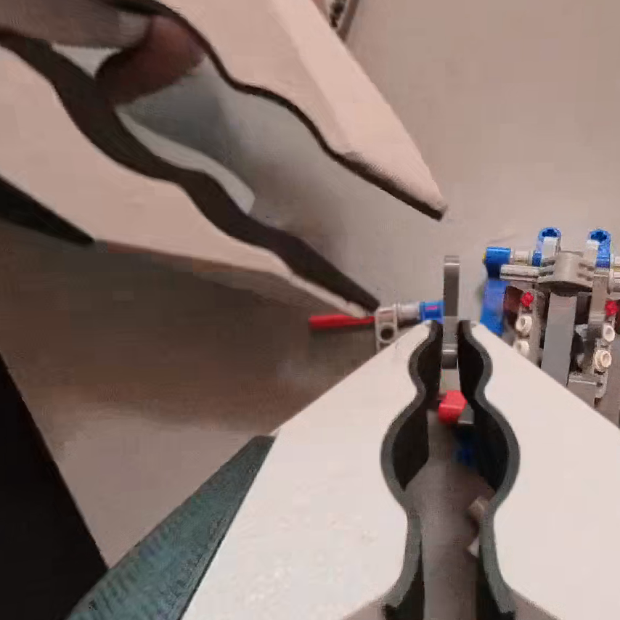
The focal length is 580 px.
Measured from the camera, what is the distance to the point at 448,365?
0.466 ft

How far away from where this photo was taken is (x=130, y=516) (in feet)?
0.70

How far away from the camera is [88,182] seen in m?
0.15

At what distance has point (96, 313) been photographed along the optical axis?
24.6cm

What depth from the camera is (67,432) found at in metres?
0.23

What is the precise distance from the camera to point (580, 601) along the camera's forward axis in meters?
0.06

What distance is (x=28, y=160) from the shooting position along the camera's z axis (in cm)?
14.9

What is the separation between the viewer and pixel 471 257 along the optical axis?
0.21 m

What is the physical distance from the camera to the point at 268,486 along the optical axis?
8.6cm
